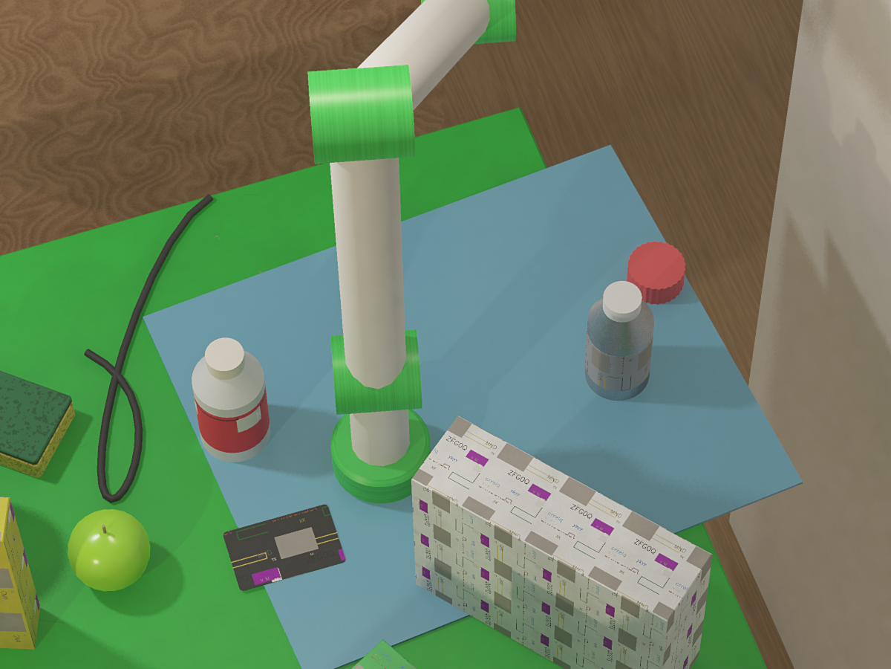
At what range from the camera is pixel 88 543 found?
7.613 feet

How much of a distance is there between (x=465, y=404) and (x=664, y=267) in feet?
0.662

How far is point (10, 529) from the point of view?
2210mm

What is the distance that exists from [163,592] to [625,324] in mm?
416

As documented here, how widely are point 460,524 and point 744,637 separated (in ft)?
0.858

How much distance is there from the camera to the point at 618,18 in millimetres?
3821

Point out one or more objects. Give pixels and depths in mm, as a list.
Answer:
- bottle (619, 343): 2373 mm
- card (284, 547): 2376 mm

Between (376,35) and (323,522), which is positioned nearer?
(323,522)

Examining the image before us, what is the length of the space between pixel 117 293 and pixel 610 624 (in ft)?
1.802

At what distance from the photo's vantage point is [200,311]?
2.493 meters

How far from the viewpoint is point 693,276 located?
361.6cm

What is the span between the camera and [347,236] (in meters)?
2.068

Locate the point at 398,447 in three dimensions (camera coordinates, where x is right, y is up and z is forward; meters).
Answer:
(-0.037, -0.088, 2.361)

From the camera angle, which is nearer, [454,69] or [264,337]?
[264,337]

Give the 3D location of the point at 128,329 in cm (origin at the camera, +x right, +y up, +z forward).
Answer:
(-25.9, 0.4, 248.0)

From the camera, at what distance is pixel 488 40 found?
2189mm

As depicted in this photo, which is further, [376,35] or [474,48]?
[474,48]

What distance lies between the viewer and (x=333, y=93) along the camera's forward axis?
1931mm
